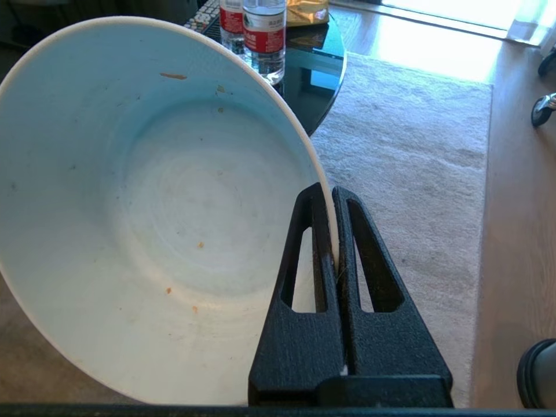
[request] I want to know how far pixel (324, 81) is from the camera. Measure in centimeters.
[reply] About 63.6 centimeters.
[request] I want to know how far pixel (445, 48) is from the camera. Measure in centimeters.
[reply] About 155.5 centimeters.
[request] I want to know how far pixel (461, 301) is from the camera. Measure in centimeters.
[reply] About 83.8 centimeters.
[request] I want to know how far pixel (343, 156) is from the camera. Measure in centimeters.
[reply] About 113.0 centimeters.
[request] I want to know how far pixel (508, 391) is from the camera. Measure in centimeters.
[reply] About 72.3 centimeters.
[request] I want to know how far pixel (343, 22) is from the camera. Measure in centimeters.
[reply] About 167.5 centimeters.
